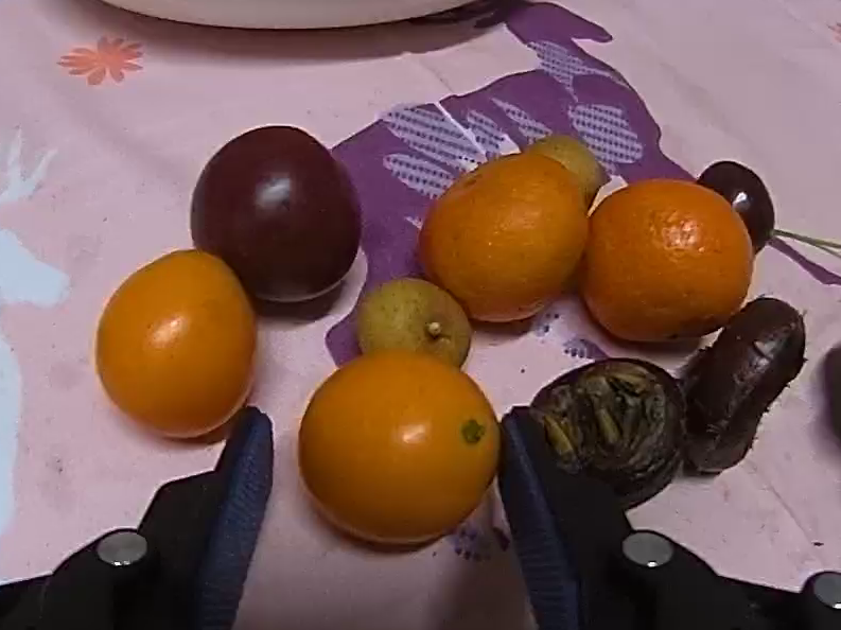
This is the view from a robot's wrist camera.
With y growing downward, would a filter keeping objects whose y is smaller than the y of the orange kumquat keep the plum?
Yes.

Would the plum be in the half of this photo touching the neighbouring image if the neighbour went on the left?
Yes.

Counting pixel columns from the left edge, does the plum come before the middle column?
Yes.

